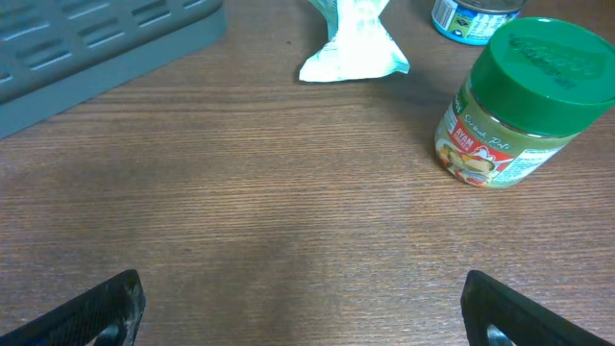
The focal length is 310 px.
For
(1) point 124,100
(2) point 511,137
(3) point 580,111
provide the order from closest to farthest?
(3) point 580,111 < (2) point 511,137 < (1) point 124,100

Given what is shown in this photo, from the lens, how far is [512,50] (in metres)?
0.16

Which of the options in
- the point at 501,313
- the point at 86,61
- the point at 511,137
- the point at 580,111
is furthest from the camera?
the point at 86,61

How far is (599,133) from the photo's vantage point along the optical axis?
0.24m

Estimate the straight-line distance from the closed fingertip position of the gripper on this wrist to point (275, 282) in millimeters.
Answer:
90

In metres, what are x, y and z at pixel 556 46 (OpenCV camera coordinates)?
(0.131, -0.065, 0.161)

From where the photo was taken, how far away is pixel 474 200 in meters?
0.21

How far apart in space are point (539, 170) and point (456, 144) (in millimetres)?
77

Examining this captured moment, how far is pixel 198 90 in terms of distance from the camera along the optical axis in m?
0.25

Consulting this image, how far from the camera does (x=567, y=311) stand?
0.17m

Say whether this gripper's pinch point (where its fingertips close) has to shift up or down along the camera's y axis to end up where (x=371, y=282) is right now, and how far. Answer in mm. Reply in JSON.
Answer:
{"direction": "down", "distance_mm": 29}

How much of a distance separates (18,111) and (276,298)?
8.64 inches

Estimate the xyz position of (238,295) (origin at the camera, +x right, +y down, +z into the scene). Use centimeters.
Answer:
(-3.7, 6.9, 17.5)

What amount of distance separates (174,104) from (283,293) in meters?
0.17

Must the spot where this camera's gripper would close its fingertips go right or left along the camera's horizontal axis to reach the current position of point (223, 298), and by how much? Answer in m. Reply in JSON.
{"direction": "left", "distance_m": 0.045}

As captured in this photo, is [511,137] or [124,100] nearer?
[511,137]

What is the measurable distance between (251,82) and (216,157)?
0.08 m

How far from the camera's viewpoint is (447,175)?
21.7cm

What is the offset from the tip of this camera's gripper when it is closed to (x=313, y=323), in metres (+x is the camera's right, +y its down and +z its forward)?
(0.005, 0.047, 0.073)

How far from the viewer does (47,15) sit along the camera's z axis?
0.601 feet

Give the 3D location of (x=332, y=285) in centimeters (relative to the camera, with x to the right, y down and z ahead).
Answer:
(1.6, 6.5, 17.8)

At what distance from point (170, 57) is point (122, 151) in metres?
0.10

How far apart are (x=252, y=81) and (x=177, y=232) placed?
13.7 centimetres

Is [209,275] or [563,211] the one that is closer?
[209,275]

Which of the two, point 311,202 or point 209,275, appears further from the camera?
point 311,202

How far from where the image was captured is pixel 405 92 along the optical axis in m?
0.26

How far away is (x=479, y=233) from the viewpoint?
196 mm
